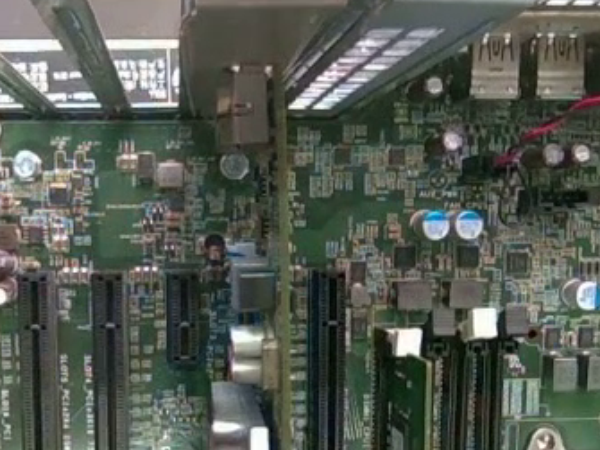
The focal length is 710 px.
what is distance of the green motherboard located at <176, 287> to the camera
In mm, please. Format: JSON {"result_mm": 196}
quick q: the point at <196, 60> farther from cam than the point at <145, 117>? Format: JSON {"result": false}
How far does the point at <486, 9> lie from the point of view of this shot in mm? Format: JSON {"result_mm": 103}
